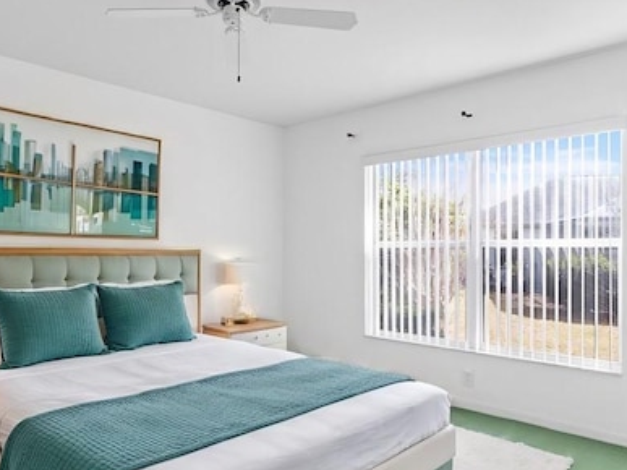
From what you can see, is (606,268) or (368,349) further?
(368,349)

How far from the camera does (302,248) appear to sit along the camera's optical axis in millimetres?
5458

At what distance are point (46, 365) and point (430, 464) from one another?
7.46 feet

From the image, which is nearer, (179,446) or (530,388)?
(179,446)

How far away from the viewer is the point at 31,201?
3507mm

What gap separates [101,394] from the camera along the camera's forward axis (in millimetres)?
2395

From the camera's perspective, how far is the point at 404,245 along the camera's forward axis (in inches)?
187

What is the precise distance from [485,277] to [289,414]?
252 centimetres

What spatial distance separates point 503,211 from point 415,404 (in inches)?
82.4

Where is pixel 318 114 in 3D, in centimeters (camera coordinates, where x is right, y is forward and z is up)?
(3, 514, 120)

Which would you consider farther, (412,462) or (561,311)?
(561,311)

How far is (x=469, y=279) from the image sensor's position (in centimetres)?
430

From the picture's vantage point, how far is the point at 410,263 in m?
4.70

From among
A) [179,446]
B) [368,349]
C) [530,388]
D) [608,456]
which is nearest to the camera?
[179,446]

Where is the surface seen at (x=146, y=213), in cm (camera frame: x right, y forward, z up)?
(-144, 423, 18)

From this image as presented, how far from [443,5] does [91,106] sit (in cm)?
267

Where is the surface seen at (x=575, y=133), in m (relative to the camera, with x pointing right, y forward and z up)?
(1.84, 3.79, 0.71)

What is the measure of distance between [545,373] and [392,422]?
6.39ft

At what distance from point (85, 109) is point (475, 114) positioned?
312 cm

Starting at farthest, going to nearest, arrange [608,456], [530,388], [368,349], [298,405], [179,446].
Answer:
[368,349] > [530,388] > [608,456] > [298,405] > [179,446]

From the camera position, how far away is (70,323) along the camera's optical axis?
3.07 meters

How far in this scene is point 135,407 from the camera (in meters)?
2.21

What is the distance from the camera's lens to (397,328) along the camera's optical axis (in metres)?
4.80
